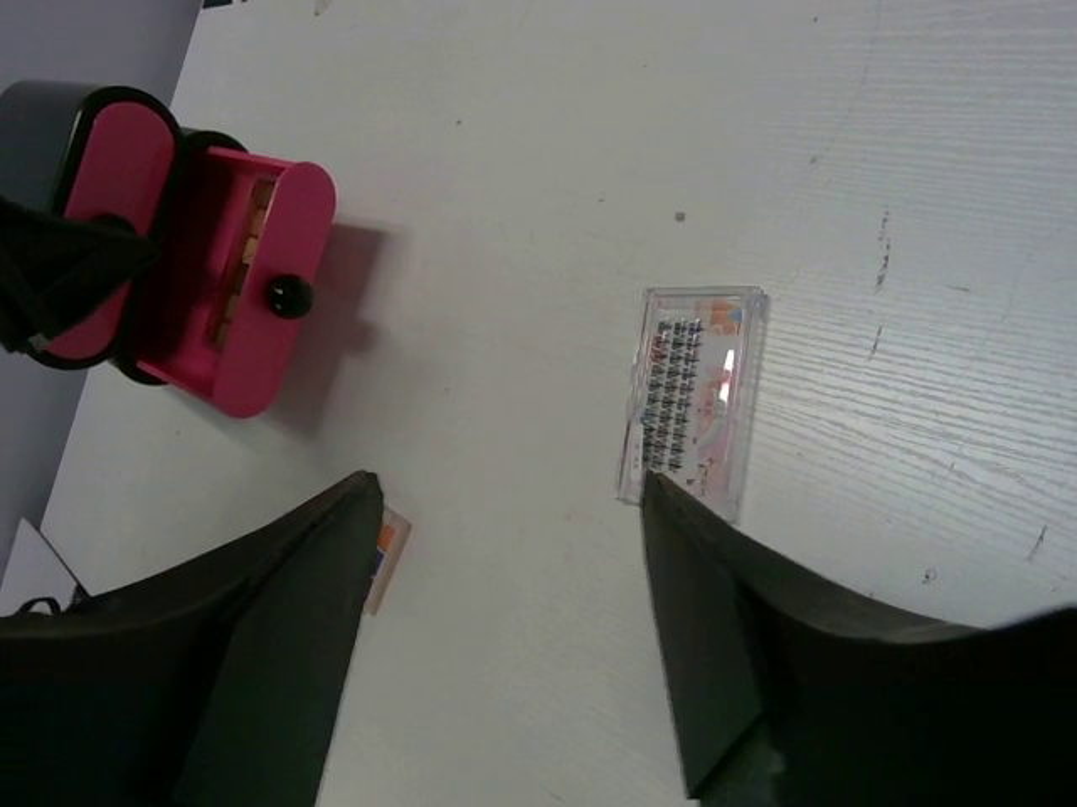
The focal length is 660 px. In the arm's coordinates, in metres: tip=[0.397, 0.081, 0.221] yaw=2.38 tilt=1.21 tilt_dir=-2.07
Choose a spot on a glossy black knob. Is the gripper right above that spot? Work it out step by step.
Glossy black knob: pixel (290, 295)
Where the gripper would land: (768, 534)
Gap right in the picture ≈ -0.272 m
Gap up in the picture ≈ 0.158 m
Picture right, in the arm's axes = (cos(yaw), sin(yaw)) = (cos(2.38), sin(2.38)) = (-0.724, 0.690)
Picture up, in the arm's axes = (-sin(yaw), cos(yaw)) = (-0.690, -0.724)
Move = gap right × picture right + gap up × picture up = -0.272 × (-0.724, 0.690) + 0.158 × (-0.690, -0.724) = (0.088, -0.302) m
Target = tip + move = (0.397, 0.081) + (0.088, -0.302) = (0.485, -0.221) m
Distance to move = √(0.088² + (-0.302)²) = 0.315 m
Lined up (within 0.02 m)? 0.315 ≥ 0.02, so no
